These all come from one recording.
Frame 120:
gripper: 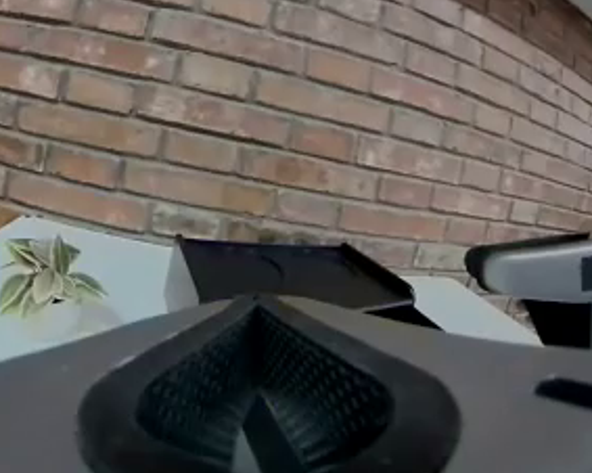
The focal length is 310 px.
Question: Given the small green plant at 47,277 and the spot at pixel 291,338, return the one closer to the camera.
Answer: spot at pixel 291,338

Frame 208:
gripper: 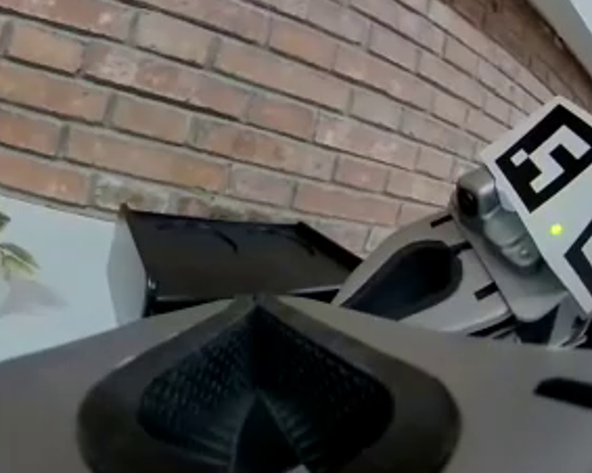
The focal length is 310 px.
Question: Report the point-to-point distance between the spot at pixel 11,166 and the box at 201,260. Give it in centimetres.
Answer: 32.1

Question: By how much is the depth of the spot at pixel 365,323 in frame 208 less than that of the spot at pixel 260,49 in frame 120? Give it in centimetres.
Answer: 30.6

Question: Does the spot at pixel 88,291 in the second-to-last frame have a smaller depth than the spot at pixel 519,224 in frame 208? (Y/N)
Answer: N.

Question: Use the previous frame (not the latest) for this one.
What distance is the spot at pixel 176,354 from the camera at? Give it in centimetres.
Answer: 7.9

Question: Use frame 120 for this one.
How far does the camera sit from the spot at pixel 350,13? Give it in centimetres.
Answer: 42.2

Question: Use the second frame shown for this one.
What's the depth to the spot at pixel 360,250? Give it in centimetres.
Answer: 63.0

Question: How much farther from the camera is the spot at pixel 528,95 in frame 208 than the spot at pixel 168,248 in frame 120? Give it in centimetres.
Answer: 23.2

